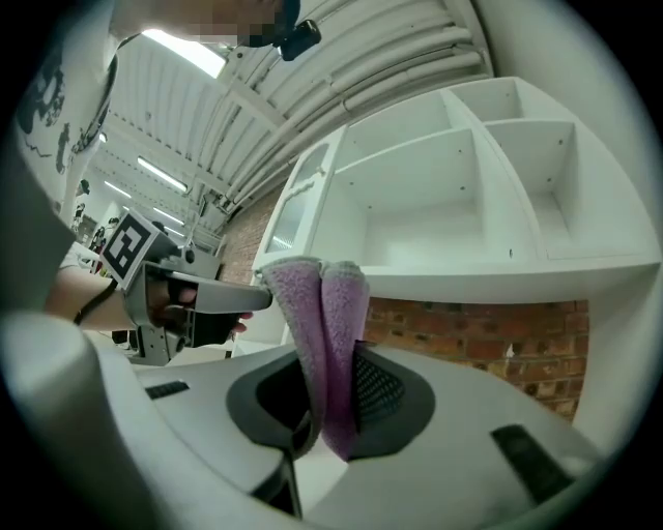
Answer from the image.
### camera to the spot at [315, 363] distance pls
7.6 cm

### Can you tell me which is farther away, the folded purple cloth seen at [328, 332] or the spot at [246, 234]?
the spot at [246, 234]

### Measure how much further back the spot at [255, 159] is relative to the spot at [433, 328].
106.5 cm

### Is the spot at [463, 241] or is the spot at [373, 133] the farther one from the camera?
the spot at [373, 133]

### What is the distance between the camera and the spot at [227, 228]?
312.2 cm

